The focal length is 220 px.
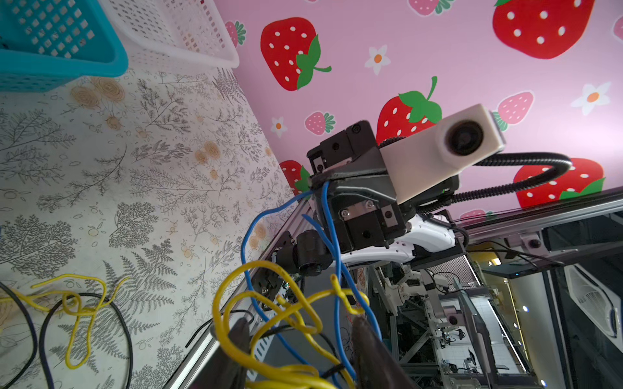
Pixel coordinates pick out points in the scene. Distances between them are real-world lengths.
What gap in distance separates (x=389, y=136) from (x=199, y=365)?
655mm

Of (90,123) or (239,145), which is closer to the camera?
(90,123)

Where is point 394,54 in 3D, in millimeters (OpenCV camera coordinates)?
(237, -358, 556)

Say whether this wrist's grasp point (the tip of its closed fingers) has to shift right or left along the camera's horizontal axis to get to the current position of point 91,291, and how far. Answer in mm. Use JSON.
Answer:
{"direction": "left", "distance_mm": 238}

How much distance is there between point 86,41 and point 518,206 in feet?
3.097

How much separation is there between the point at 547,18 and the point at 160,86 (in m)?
0.790

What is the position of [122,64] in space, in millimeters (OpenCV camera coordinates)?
(-202, -147, 245)

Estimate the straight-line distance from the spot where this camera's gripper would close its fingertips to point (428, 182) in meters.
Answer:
0.147

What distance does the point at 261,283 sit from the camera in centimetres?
46.4

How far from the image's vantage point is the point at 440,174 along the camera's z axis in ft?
0.548

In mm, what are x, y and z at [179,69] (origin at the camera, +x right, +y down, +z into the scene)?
(-240, -247, 427)

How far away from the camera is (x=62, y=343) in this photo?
0.711 feet

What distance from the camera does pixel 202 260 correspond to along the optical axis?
0.374 metres

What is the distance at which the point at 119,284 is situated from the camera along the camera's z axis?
0.870ft

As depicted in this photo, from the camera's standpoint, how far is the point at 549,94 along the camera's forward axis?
0.497 metres

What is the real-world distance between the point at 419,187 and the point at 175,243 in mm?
346

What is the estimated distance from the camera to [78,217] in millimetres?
255

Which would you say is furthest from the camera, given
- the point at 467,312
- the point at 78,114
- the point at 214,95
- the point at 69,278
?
the point at 467,312

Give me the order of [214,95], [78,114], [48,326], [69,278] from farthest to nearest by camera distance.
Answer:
[214,95]
[78,114]
[69,278]
[48,326]

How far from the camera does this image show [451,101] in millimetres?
557

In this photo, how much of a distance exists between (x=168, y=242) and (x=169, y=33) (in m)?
0.417

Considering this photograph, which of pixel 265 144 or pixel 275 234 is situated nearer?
pixel 275 234

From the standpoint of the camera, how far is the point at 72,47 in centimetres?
24.9

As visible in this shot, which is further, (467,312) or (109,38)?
(467,312)

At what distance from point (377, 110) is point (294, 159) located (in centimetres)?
29.7

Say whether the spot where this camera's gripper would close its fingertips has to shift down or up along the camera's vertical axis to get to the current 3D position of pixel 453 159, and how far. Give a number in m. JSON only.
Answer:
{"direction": "up", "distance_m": 0.080}

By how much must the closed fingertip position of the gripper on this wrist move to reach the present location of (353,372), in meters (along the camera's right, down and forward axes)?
(0.042, 0.076, 0.081)
